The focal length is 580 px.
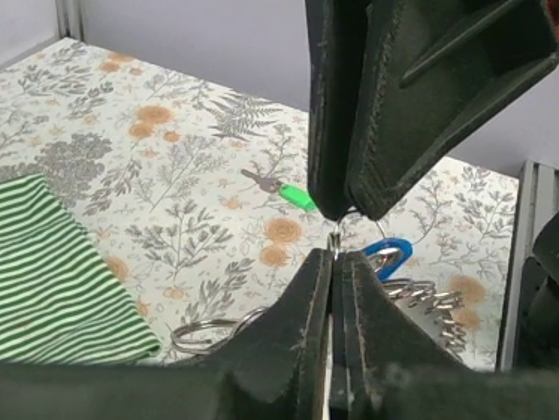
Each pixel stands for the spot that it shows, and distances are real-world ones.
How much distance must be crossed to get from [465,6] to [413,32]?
24 millimetres

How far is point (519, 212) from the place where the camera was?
2.273 feet

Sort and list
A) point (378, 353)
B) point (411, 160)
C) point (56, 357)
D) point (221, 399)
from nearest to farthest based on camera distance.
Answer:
point (221, 399) → point (378, 353) → point (411, 160) → point (56, 357)

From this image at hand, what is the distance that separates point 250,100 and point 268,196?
212 millimetres

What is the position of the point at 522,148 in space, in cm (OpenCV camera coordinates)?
(34.4, -8.7, 78.9)

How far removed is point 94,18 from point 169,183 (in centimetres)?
41.1

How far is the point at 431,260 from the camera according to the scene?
2.027 feet

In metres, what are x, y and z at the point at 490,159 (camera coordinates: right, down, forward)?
(0.307, -0.074, 0.815)

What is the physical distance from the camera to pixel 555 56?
0.16 metres

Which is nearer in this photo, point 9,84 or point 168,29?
point 9,84

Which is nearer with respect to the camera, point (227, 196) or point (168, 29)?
point (227, 196)

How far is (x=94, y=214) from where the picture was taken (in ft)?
2.04

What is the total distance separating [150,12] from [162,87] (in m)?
0.14

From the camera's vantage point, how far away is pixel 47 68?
0.84 m

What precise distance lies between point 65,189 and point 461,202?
456mm

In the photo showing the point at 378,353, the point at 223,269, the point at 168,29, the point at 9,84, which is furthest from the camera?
the point at 168,29

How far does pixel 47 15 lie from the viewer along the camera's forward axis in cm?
91.4

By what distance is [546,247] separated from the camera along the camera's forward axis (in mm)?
482

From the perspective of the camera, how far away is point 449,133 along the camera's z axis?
6.29 inches

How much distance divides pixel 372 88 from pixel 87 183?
22.18 inches

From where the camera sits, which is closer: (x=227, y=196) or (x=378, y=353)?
(x=378, y=353)

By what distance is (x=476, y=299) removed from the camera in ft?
1.91

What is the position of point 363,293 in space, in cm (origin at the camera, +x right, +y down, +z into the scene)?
(1.6, 1.6, 10.8)
